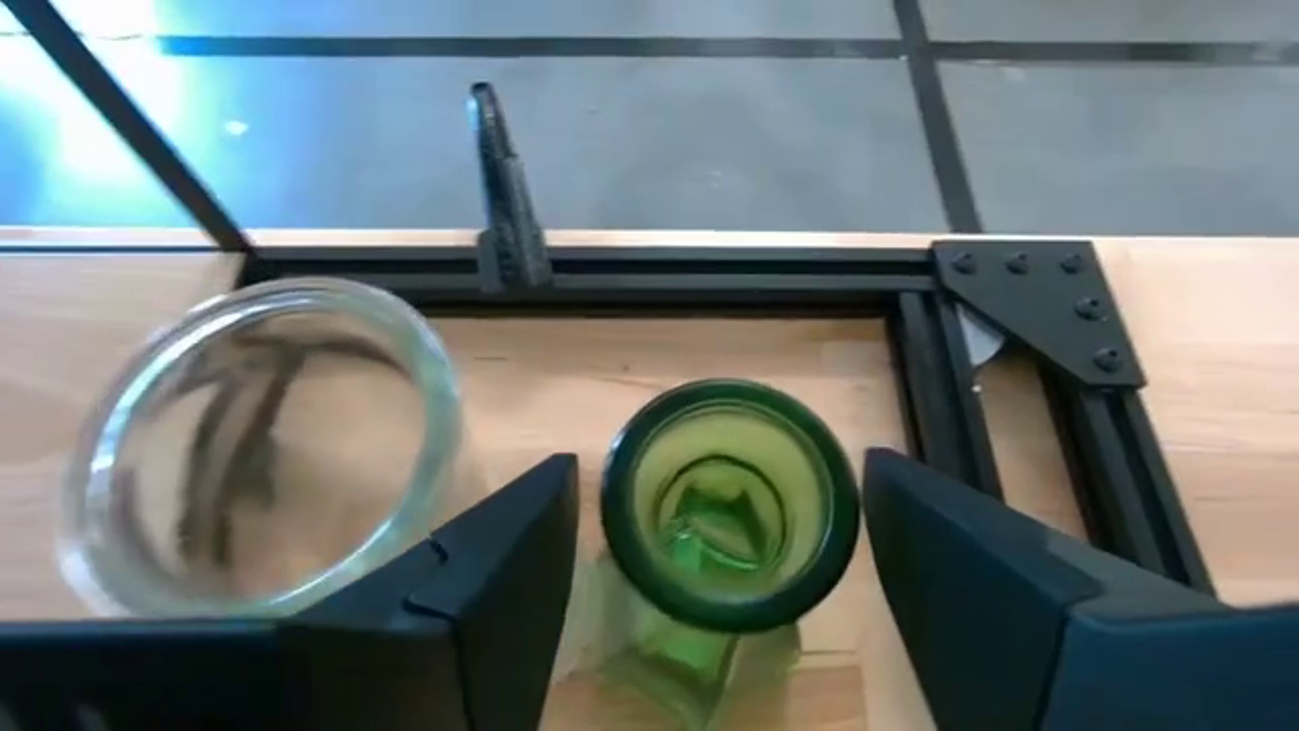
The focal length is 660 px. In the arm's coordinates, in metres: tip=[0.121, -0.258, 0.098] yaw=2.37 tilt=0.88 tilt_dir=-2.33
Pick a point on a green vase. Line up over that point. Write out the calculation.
Green vase: at (725, 506)
Going straight down, the gripper lands at: (726, 478)
Offset right in the image ≈ 0.001 m
Offset up in the image ≈ -0.004 m
Image right, in the arm's axes = (cos(yaw), sin(yaw)) = (cos(2.37), sin(2.37)) = (-0.717, 0.697)
Image up, in the arm's axes = (-sin(yaw), cos(yaw)) = (-0.697, -0.717)
Move = offset right · image right + offset up · image up = 0.001 · (-0.717, 0.697) + (-0.004) · (-0.697, -0.717) = (0.002, 0.004) m
Target = tip + move = (0.121, -0.258) + (0.002, 0.004) = (0.123, -0.254) m
Length of the move = √(0.002² + 0.004²) = 0.004 m
Lined up to begin with (within 0.02 m)? 0.004 < 0.02, so yes
